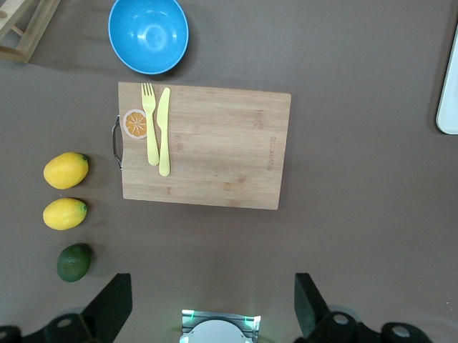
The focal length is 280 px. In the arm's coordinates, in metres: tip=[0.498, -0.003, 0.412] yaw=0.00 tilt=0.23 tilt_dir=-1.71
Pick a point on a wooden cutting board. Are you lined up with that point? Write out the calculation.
Wooden cutting board: pixel (227, 132)
Spot straight below the gripper: (232, 143)
Gap right in the image ≈ -0.008 m
Gap up in the image ≈ 0.021 m
Image right, in the arm's axes = (cos(yaw), sin(yaw)) = (cos(0.00), sin(0.00)) = (1.000, 0.000)
Image up, in the arm's axes = (-sin(yaw), cos(yaw)) = (0.000, 1.000)
Move = gap right × image right + gap up × image up = -0.008 × (1.000, 0.000) + 0.021 × (0.000, 1.000) = (-0.008, 0.021) m
New position = tip + move = (0.498, -0.003) + (-0.008, 0.021) = (0.490, 0.018) m
Distance to move = √((-0.008)² + 0.021²) = 0.022 m
Lined up (within 0.02 m)? 0.022 ≥ 0.02, so no
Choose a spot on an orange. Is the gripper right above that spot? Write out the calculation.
Orange: pixel (134, 121)
Spot straight below the gripper: (232, 143)
Gap right in the image ≈ -0.188 m
Gap up in the image ≈ 0.046 m
Image right, in the arm's axes = (cos(yaw), sin(yaw)) = (cos(0.00), sin(0.00)) = (1.000, 0.000)
Image up, in the arm's axes = (-sin(yaw), cos(yaw)) = (0.000, 1.000)
Move = gap right × image right + gap up × image up = -0.188 × (1.000, 0.000) + 0.046 × (0.000, 1.000) = (-0.188, 0.046) m
New position = tip + move = (0.498, -0.003) + (-0.188, 0.046) = (0.310, 0.043) m
Distance to move = √((-0.188)² + 0.046²) = 0.194 m
Lined up (within 0.02 m)? 0.194 ≥ 0.02, so no
